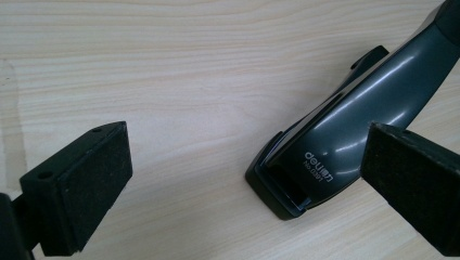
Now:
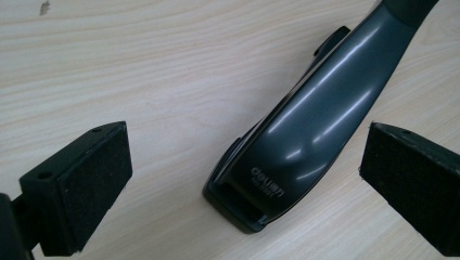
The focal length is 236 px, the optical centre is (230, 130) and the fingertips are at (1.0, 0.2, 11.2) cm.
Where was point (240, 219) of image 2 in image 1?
[280, 203]
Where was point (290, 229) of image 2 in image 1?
[321, 222]
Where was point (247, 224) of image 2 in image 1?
[287, 209]
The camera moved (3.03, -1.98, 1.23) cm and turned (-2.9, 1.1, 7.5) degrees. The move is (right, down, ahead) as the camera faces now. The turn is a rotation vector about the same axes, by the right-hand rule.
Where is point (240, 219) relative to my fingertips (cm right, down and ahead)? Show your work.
In image 1: (280, 203)
Lens distortion: small
Without the rotation = (280, 203) rotated by (2.9, -1.1, -7.5) degrees = (283, 183)
Shift in x = 283 − 240 = 43 px
Pixels from centre = 283 − 230 = 53 px
Depth = (focal length × move right − pixels from centre × move ahead) / shift = (236 × 3.03 − 53 × 1.23) / 43 = (715.08 − 65.19) / 43 = 649.89 / 43 = 15.1 cm
Right of the camera = (x − centre x) × depth / focal length = (240 − 230) × 15.1 / 236 = 0.6 cm
Down from the camera = (y − centre y) × depth / focal length = (219 − 130) × 15.1 / 236 = 5.7 cm
From the fingertips = (right, down, depth) − fingertips = (0.6, 5.7, 15.1) − (1.0, 0.2, 11.2) = (-0.4, 5.5, 3.9) cm
Between the fingers? no
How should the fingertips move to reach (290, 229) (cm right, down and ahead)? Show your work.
In image 1: (321, 222)
Lens distortion: small
Without the rotation = (321, 222) rotated by (2.9, -1.1, -7.5) degrees = (325, 196)
Shift in x = 325 − 290 = 35 px
Pixels from centre = 325 − 230 = 95 px
Depth = (focal length × move right − pixels from centre × move ahead) / shift = (236 × 3.03 − 95 × 1.23) / 35 = (715.08 − 116.85) / 35 = 598.23 / 35 = 17.1 cm
Right of the camera = (x − centre x) × depth / focal length = (290 − 230) × 17.1 / 236 = 4.3 cm
Down from the camera = (y − centre y) × depth / focal length = (229 − 130) × 17.1 / 236 = 7.2 cm
From the fingertips = (right, down, depth) − fingertips = (4.3, 7.2, 17.1) − (1.0, 0.2, 11.2) = (3.3, 7.0, 5.9) cm
Between the fingers? no
